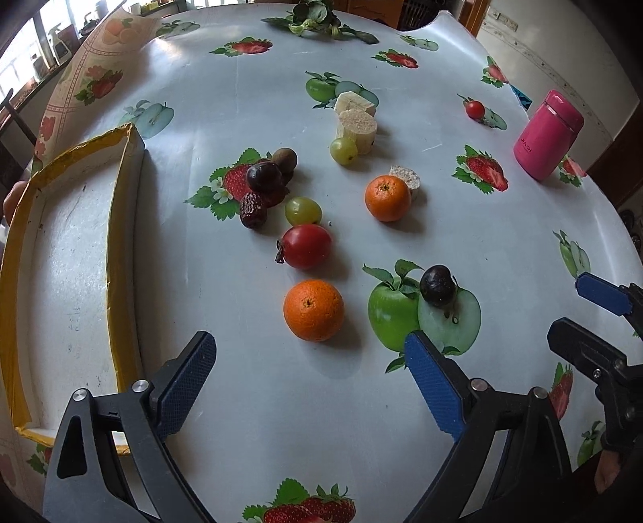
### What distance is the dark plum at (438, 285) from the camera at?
0.147m

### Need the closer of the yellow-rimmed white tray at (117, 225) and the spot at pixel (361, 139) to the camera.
the yellow-rimmed white tray at (117, 225)

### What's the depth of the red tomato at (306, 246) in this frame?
0.151m

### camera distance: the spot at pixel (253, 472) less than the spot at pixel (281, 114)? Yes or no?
yes

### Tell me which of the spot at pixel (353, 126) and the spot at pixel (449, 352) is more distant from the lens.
the spot at pixel (353, 126)

